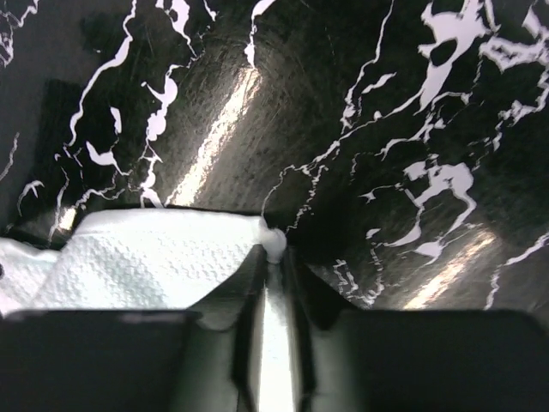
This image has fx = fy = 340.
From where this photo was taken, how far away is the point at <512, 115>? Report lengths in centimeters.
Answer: It's roughly 11.6 cm from the lens.
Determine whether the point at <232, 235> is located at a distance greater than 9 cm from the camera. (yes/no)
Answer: Yes
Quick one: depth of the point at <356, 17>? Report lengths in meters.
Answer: Roughly 0.116 m from the viewpoint.
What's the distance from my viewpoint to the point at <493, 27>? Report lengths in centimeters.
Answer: The camera is 10.9 cm from the point at <493, 27>.
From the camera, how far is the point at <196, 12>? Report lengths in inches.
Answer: I'd say 5.0 in.
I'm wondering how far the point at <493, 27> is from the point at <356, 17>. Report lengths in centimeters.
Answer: Estimated: 4.4 cm.
